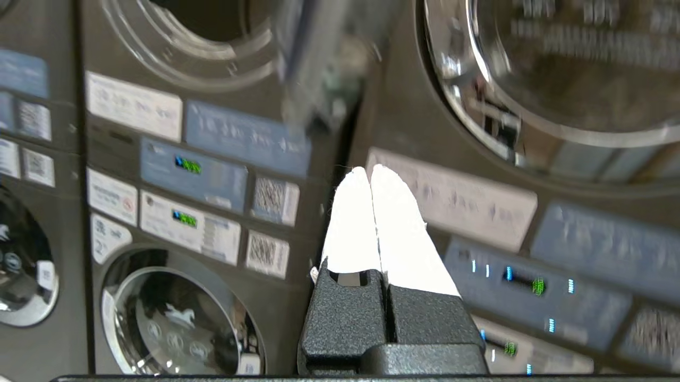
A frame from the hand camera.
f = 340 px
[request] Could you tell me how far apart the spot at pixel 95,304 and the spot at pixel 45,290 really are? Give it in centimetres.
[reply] 21.7 centimetres.
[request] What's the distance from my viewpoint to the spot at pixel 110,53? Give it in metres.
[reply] 0.770 metres.
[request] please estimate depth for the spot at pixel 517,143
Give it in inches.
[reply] 20.6 inches.
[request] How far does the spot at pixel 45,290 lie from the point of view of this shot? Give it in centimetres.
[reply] 109.2 centimetres.
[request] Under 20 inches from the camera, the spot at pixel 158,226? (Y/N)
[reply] N.
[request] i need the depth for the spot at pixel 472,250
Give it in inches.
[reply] 23.1 inches.
